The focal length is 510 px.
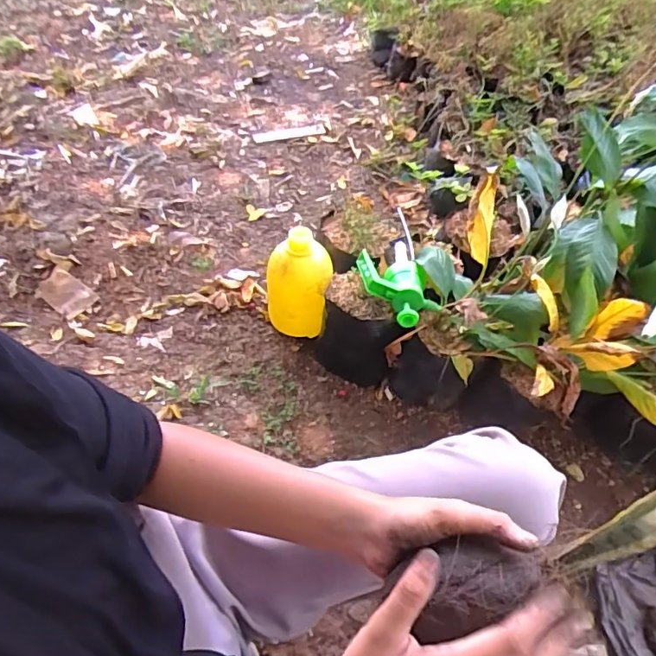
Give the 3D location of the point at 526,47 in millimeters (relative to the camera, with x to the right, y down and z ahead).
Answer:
(538, -760, 1377)

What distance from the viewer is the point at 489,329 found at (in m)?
0.93

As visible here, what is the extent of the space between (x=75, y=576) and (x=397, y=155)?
4.534ft

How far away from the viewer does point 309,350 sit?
103.6 cm

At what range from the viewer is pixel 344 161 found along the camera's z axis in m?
1.47

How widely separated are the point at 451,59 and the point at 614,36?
45.9 cm

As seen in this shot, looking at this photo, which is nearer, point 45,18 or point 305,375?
point 305,375

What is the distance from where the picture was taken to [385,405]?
987 millimetres

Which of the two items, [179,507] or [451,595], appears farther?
[179,507]

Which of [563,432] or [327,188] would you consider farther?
[327,188]

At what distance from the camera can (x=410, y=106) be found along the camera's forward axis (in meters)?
1.58

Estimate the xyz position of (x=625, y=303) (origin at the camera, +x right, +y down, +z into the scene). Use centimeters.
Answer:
(43.5, -3.5, 74.7)

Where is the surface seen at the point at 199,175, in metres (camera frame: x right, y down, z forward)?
(-0.358, -0.425, 1.427)

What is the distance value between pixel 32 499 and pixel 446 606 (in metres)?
0.24

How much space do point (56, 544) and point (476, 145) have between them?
1.32m

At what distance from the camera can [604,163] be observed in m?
0.89

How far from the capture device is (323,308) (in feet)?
3.08

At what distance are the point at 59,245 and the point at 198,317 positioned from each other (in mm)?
398

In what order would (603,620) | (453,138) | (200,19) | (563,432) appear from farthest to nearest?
1. (200,19)
2. (453,138)
3. (563,432)
4. (603,620)

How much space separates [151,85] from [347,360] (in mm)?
1317

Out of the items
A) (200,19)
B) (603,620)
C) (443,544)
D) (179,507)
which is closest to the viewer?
(443,544)

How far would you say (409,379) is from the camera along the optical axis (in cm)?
95.9

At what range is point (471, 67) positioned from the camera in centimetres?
147.2
